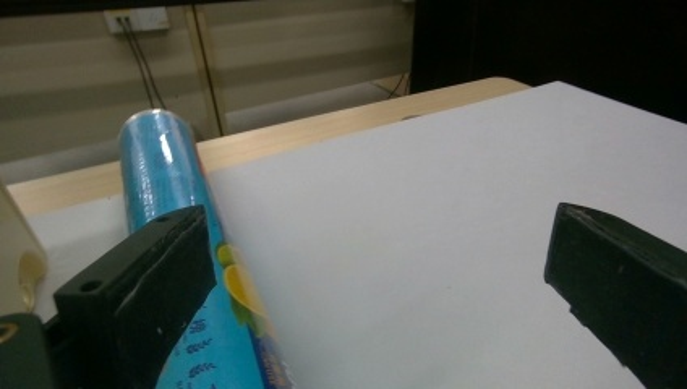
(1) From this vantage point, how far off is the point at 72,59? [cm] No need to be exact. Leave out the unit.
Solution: 104
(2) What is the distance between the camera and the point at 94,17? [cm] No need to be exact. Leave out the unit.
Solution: 102
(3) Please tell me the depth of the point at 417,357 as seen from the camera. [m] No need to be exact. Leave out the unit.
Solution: 0.19
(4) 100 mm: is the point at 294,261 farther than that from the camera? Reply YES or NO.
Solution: YES
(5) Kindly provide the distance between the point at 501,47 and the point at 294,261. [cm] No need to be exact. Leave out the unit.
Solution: 110
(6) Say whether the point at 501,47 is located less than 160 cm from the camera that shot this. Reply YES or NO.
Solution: YES
